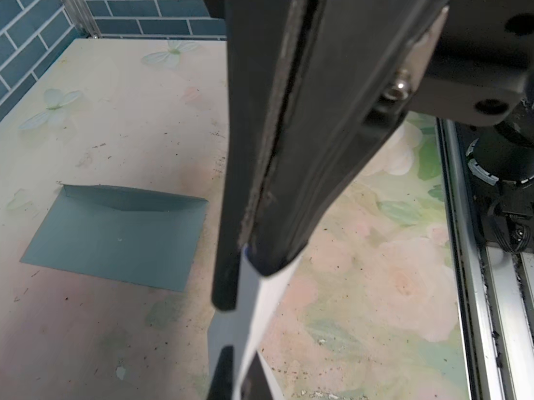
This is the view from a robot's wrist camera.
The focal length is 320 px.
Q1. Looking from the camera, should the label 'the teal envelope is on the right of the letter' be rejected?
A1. yes

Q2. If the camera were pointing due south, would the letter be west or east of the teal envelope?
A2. west

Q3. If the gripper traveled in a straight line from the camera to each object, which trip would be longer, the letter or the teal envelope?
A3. the teal envelope

